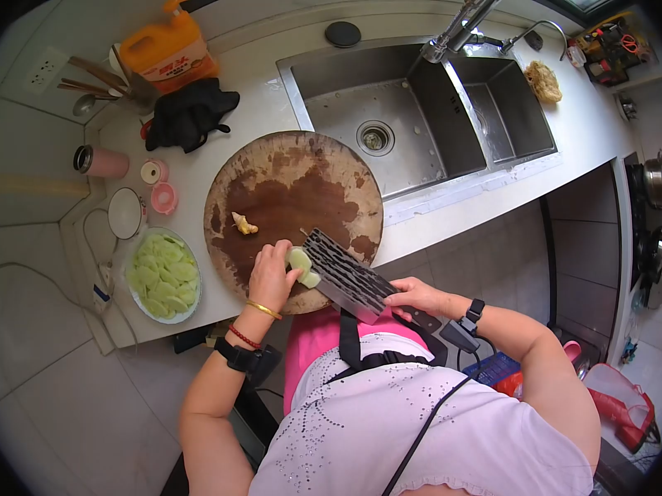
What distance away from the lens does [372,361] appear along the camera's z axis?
12.87 inches

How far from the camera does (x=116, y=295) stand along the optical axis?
1.479 ft

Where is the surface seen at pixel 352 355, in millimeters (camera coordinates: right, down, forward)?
(31, 150, 333)

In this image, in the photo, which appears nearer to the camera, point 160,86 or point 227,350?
point 227,350

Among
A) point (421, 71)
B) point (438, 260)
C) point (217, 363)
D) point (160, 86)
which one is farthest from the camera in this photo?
point (438, 260)

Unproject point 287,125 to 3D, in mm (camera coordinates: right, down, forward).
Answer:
(-87, -244, 460)

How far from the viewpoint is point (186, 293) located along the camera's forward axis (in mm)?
456

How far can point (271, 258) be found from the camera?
394mm

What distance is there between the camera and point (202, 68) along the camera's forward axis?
14.72 inches

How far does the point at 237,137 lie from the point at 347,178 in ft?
0.785

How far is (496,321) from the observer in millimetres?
340

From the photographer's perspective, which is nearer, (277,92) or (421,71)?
(277,92)

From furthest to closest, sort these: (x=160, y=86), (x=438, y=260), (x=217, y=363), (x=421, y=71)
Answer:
(x=438, y=260) → (x=421, y=71) → (x=160, y=86) → (x=217, y=363)

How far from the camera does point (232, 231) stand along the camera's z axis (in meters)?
0.445

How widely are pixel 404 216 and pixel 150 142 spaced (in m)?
0.586

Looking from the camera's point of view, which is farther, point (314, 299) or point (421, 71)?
point (421, 71)

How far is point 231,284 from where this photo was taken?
45.6 centimetres

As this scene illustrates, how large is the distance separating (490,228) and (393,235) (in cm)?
115.3

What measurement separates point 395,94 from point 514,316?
67.4 cm

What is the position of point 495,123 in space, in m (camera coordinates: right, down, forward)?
(0.581, -0.434, 0.681)

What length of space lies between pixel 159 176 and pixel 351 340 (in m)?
0.491

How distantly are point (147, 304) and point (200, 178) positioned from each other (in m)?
0.299

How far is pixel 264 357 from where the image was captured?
357 mm
